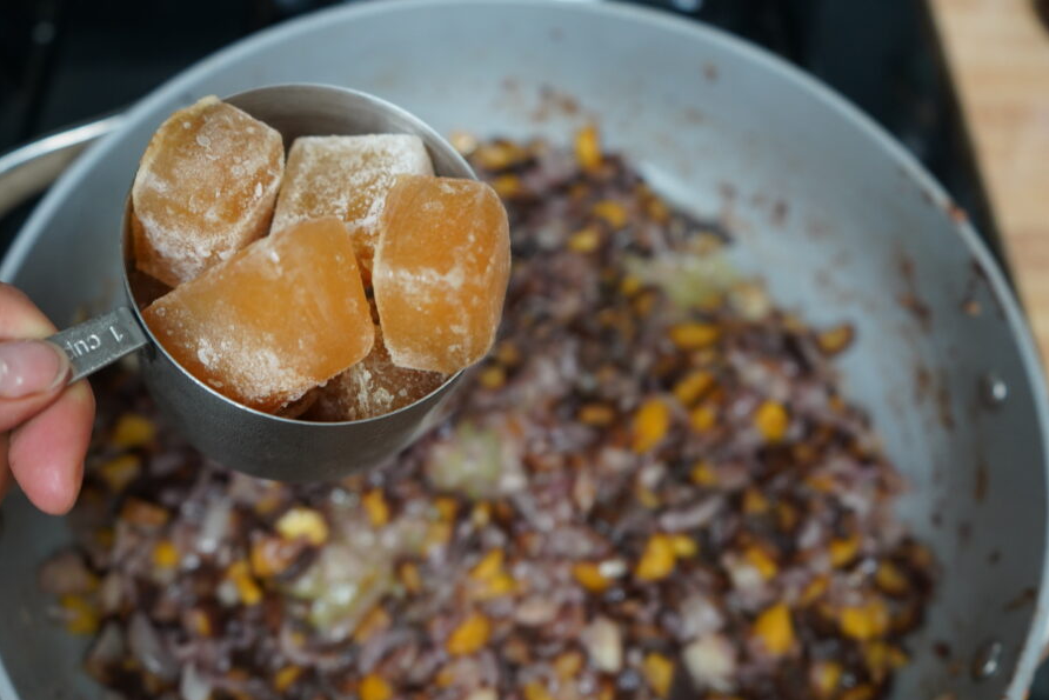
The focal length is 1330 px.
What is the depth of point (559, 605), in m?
0.378
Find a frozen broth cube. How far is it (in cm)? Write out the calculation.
Position in the image: (272, 317)
Edges: (171, 353), (360, 281)
Apparent span = sqrt((360 - 171)^2 + (353 - 281)^2) = 202 px
Real span ≈ 4.1 cm
Distance = focal length * real span / apparent span = 1330 * 4.1 / 202 = 27.0 cm
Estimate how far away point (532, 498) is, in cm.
39.5
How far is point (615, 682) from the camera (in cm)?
36.8
